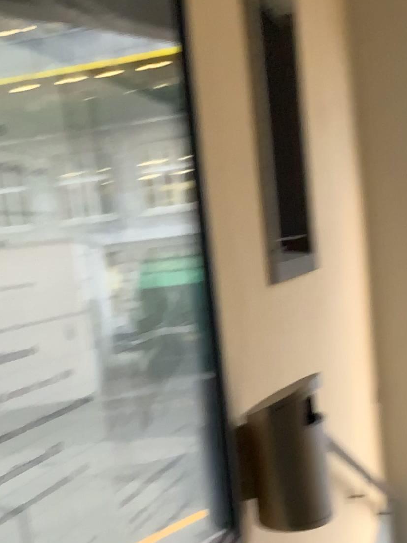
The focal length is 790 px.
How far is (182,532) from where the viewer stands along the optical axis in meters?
1.36

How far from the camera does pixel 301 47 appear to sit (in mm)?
2901

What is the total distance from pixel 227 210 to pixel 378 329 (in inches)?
89.2

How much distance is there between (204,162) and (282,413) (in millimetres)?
596

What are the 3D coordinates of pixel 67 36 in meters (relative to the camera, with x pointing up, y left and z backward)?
(0.33, 0.19, -1.13)

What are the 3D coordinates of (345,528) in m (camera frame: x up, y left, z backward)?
(-0.91, -0.50, -2.75)

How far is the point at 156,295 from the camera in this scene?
1334 millimetres

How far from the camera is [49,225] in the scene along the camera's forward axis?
1012 millimetres

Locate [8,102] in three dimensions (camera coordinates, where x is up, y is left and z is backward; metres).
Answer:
(0.20, 0.23, -0.95)

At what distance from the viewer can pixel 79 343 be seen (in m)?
1.04

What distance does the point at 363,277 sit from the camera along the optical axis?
4072 mm

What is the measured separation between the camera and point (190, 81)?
1694 mm

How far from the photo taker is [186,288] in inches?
58.5

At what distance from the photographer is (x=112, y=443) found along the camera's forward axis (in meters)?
1.13

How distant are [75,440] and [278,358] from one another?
1.66m

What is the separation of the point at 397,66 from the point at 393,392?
5.33 ft
